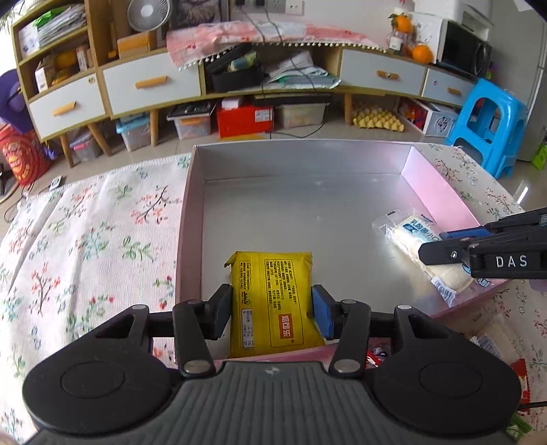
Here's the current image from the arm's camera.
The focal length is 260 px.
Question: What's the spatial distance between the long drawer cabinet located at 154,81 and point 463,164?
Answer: 941mm.

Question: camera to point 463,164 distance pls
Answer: 335mm.

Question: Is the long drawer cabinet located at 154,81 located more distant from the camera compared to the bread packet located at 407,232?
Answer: Yes.

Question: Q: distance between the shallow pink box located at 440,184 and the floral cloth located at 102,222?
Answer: 354mm.

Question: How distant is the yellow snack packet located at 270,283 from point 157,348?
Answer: 90mm.

